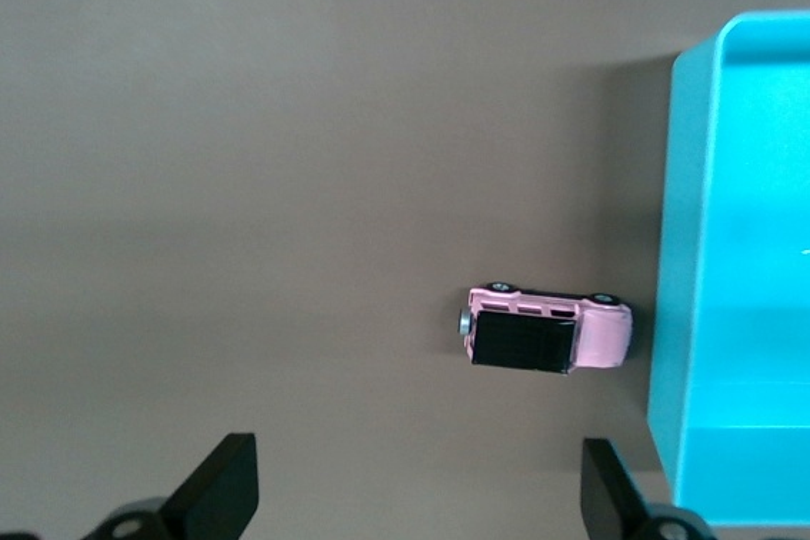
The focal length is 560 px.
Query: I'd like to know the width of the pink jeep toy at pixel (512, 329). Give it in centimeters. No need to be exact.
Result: About 6 cm, judging by the image.
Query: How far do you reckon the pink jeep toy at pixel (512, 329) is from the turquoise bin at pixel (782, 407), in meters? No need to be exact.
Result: 0.25 m or so.
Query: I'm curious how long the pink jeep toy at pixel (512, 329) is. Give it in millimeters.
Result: Estimated 129 mm.
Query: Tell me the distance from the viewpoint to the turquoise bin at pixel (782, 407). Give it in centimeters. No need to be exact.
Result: It's 46 cm away.
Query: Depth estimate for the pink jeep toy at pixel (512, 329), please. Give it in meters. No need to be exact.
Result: Maybe 0.40 m.
